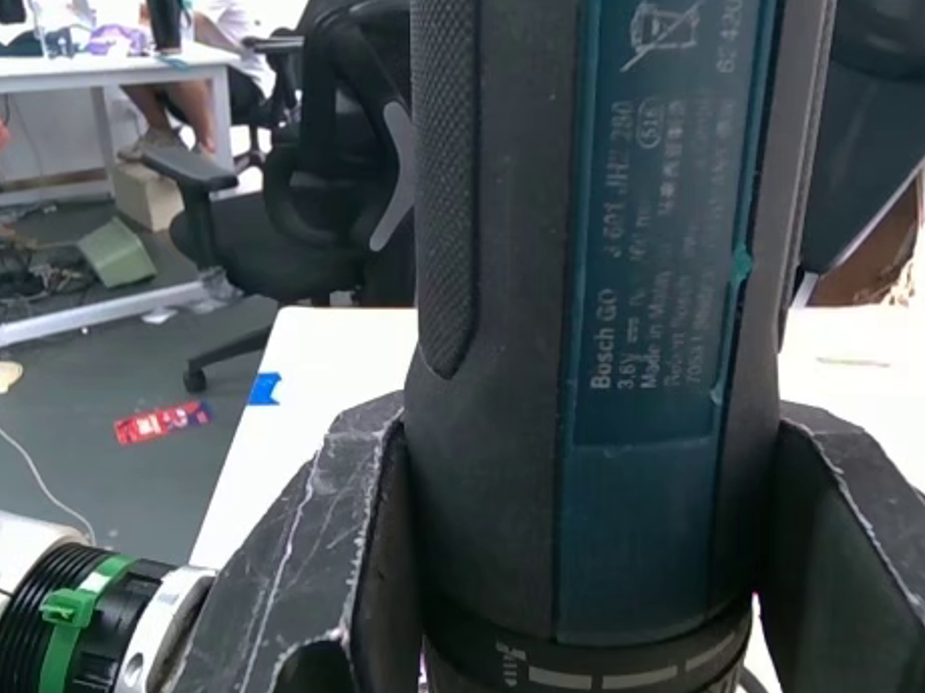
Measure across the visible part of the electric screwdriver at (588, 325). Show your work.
Real size ≈ 3.2 cm
Opposite edges: (421, 324), (779, 327)
Size in pixels = √((779 - 421)² + (327 - 324)²) = 358 px
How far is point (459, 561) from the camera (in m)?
0.08
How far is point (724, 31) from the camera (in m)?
0.06
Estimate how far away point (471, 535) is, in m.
0.07
